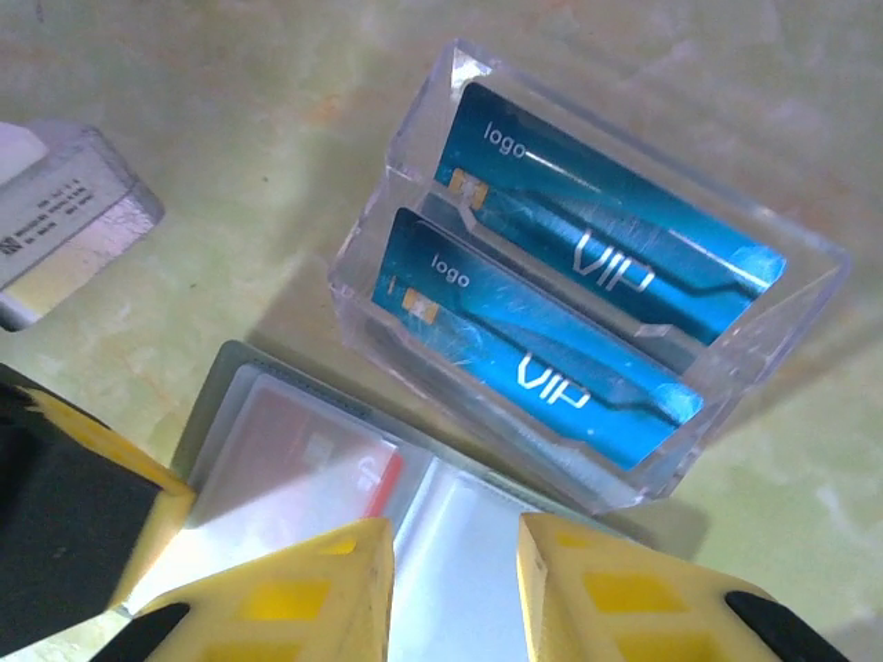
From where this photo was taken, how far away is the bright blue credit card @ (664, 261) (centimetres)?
12.9 cm

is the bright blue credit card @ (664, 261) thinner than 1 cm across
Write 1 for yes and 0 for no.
0

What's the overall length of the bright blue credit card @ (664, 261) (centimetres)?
8.4 cm

